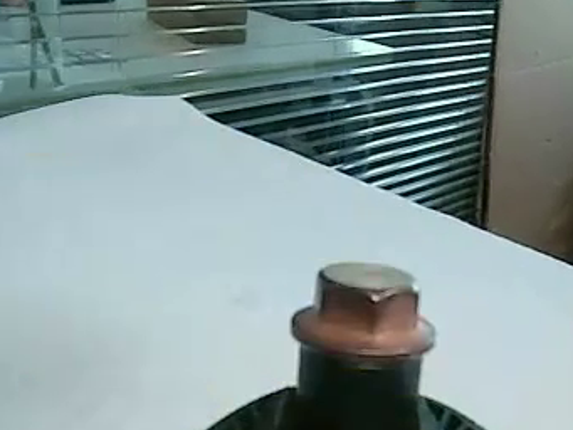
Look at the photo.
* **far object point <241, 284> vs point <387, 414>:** point <241, 284>
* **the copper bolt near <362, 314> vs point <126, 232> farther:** point <126, 232>
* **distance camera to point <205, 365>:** 36cm
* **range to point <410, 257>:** 47cm
